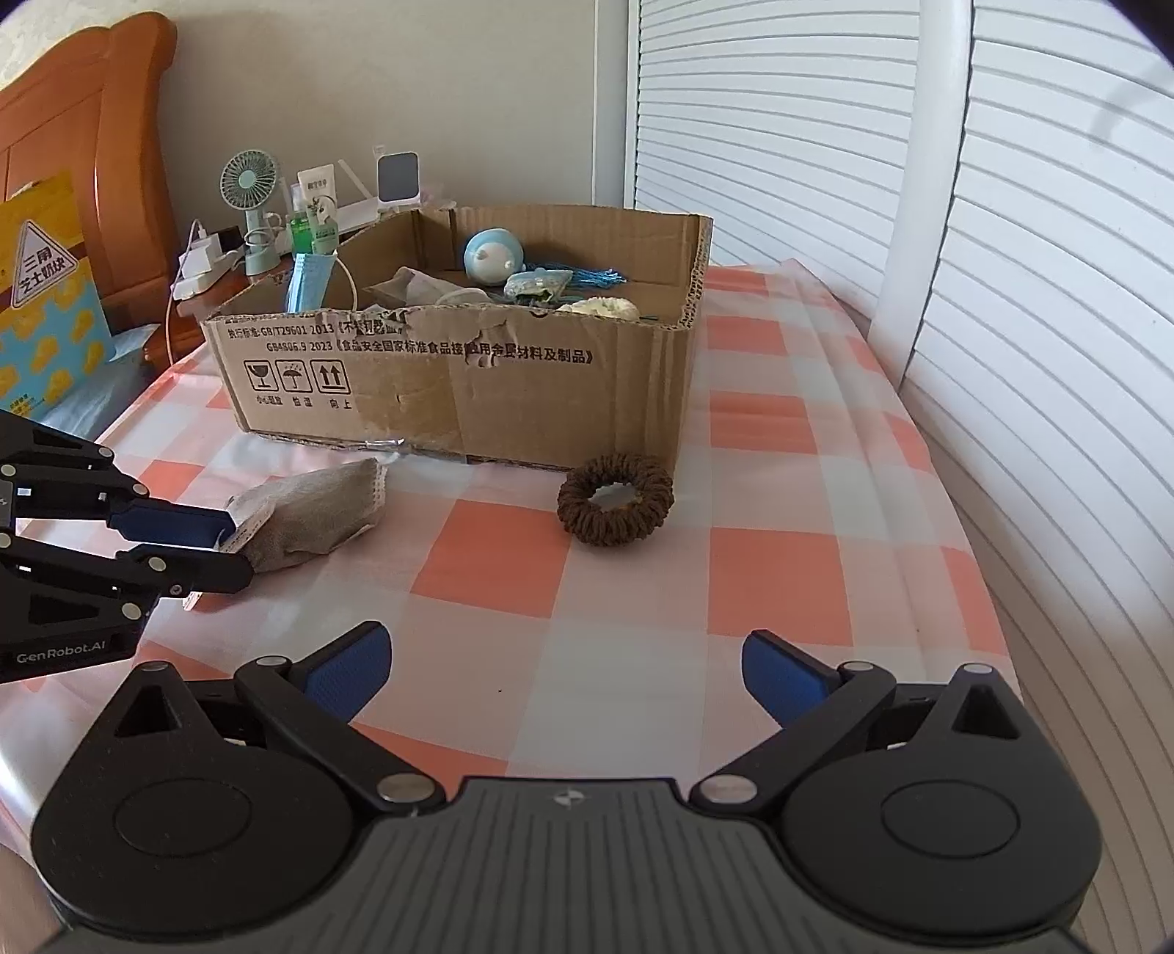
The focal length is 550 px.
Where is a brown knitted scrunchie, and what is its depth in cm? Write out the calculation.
Pixel: (601, 528)
Opposite edges: (558, 499), (673, 499)
Size in pixels = 673 - 558 = 115 px
Actual size ≈ 4.8 cm
Distance from the camera = focal length × actual size / size in pixels = 550 × 4.8 / 115 = 23.0 cm
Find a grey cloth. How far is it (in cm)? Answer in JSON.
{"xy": [291, 521], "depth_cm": 21.2}
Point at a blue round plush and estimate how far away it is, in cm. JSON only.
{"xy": [495, 256], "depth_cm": 37.7}
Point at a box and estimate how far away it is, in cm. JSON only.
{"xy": [499, 382], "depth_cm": 22.6}
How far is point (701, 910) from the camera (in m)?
0.037
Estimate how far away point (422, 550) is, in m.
0.223
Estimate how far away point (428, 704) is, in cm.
16.9
